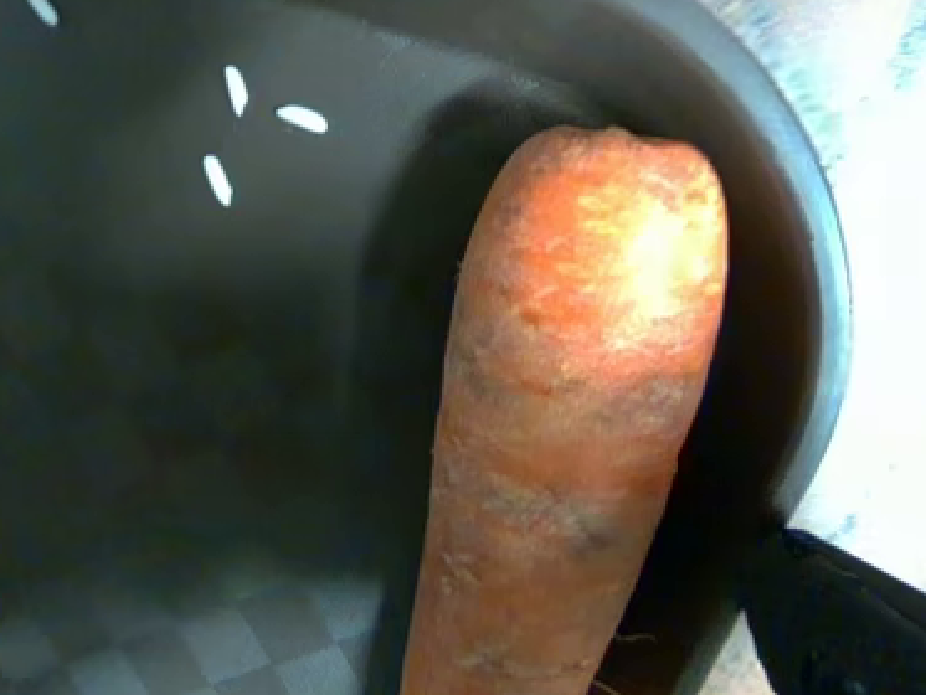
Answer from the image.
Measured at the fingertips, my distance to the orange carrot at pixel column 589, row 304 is 4.2cm.
